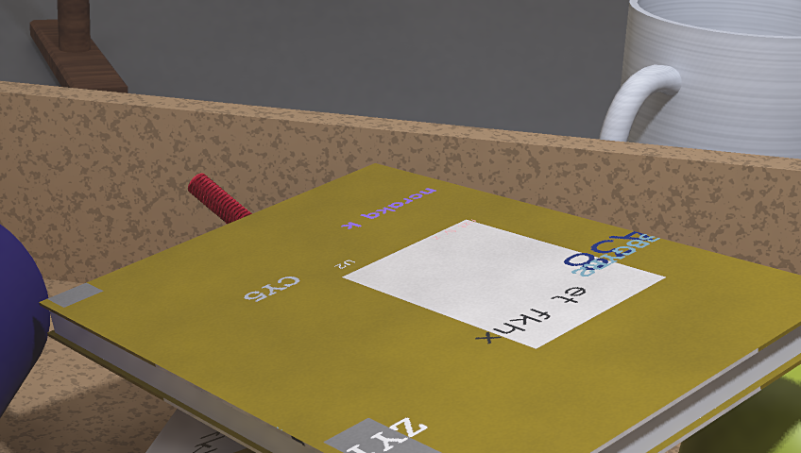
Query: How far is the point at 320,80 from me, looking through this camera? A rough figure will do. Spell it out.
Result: eight hundred forty-nine millimetres
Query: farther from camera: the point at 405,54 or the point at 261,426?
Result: the point at 405,54
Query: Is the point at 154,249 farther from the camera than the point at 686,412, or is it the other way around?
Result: the point at 154,249
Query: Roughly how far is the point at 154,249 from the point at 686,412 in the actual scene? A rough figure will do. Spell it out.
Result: two hundred seventy-nine millimetres
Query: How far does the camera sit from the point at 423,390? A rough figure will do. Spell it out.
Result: three hundred eighteen millimetres
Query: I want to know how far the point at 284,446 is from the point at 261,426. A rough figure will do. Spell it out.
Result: nine millimetres
